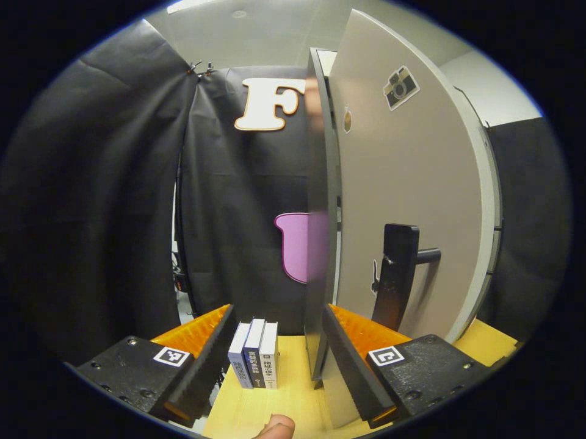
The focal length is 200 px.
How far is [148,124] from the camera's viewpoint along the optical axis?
0.393m

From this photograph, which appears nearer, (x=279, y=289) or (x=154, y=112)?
(x=154, y=112)

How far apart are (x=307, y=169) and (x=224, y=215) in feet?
1.074

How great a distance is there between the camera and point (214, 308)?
2.007 feet

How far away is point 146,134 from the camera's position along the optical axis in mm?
398

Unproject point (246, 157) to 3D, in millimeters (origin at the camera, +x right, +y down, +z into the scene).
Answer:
(-155, -244, 623)

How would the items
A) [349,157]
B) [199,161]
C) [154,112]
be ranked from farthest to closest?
[199,161] → [154,112] → [349,157]

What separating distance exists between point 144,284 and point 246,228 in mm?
402

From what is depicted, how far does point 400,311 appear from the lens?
4.15 inches

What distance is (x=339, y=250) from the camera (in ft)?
1.036

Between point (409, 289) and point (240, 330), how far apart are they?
0.492m

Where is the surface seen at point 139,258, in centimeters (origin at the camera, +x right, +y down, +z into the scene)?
(-44.5, 12.8, 43.0)

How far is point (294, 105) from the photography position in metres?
0.599

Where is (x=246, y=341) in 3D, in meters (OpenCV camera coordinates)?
(-0.108, 0.342, 0.382)

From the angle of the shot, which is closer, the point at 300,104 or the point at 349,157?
the point at 349,157

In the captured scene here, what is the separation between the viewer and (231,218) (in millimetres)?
635

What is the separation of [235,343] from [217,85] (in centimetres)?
102.6

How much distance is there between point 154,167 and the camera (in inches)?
18.21

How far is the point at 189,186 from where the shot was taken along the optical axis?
579 millimetres

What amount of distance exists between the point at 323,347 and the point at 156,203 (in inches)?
24.51

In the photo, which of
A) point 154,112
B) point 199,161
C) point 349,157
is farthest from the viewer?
point 199,161

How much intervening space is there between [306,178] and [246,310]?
0.590 meters
